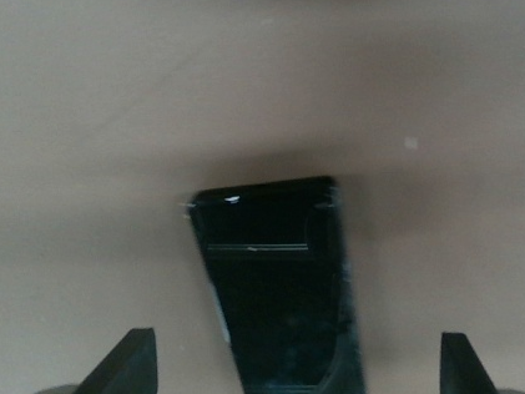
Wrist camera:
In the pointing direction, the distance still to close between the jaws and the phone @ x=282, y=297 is 8 centimeters.
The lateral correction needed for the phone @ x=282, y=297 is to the left.
